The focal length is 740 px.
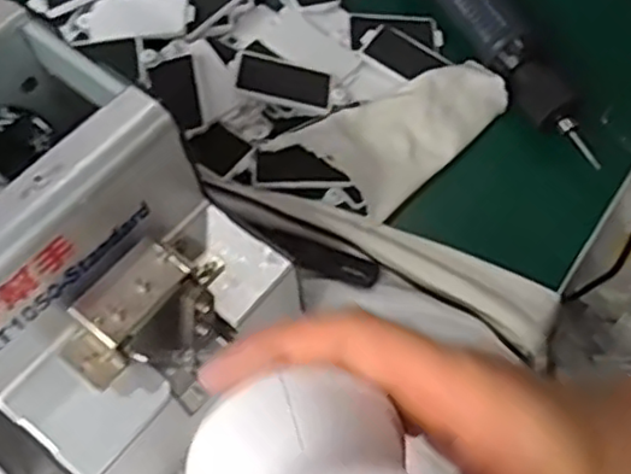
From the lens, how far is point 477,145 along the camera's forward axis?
45.2 centimetres

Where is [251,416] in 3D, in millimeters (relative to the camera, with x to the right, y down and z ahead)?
(-17, 50, 208)

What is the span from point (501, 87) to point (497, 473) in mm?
305

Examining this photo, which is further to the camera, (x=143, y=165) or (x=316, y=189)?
(x=316, y=189)

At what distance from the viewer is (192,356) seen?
12.98 inches

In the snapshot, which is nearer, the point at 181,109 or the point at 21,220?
the point at 21,220

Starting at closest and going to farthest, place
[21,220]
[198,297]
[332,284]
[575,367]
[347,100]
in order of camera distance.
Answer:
[21,220], [198,297], [332,284], [347,100], [575,367]

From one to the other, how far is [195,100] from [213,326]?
0.172 m

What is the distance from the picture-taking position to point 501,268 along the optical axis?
0.414 meters

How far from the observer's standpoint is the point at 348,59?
483mm

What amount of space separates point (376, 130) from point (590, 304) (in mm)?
624

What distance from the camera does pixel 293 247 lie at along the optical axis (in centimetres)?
42.1

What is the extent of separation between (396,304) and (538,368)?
0.087 m

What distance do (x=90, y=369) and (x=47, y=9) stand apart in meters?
0.281

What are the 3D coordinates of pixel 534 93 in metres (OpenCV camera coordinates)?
(0.134, -0.088, 0.441)

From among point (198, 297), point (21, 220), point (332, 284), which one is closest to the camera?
point (21, 220)

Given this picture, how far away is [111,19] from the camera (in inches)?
19.16

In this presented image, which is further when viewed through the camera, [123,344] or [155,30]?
[155,30]

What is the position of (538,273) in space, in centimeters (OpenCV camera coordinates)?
(12.8, 2.1, 41.0)

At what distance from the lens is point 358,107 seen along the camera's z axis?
454mm

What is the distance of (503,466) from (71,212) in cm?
18.6

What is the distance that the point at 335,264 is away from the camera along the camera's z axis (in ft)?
1.365

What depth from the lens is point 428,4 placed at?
49.5 cm
